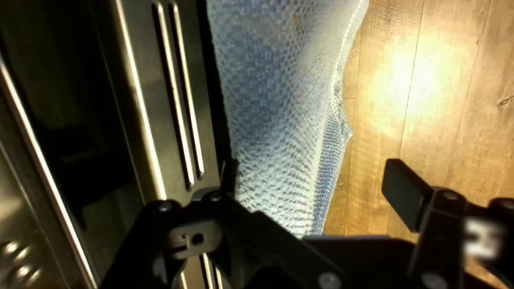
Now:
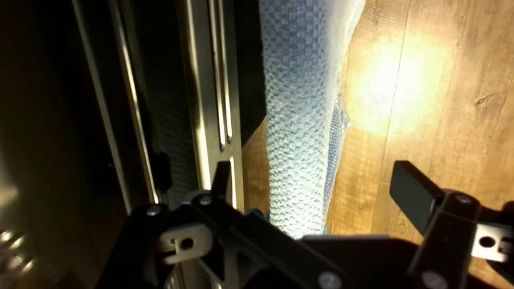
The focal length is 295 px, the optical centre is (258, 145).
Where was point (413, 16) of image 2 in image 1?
[428, 13]
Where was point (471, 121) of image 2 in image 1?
[493, 123]
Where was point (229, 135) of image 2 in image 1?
[201, 171]
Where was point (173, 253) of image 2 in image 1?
on the gripper
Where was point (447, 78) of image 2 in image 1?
[467, 78]
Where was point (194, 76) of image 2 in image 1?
[142, 119]
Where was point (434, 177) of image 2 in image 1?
[453, 182]
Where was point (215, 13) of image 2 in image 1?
[170, 46]
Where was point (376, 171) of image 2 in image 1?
hidden
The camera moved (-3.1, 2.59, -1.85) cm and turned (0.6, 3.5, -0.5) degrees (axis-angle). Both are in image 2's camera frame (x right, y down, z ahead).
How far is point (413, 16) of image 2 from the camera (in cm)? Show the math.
Match in image 1: (428, 13)
Lens distortion: small
Without the rotation = (428, 13) rotated by (-0.6, -3.5, 0.5) degrees = (405, 22)
Parallax in x = 405 - 413 = -8 px, too small to triangulate
Depth: about 83.2 cm
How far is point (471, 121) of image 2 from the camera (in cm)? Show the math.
Match in image 1: (493, 123)
Lens distortion: small
Without the rotation = (493, 123) rotated by (-0.6, -3.5, 0.5) degrees = (465, 129)
Parallax in y = 129 - 121 = 8 px, too small to triangulate
Depth: about 89.6 cm
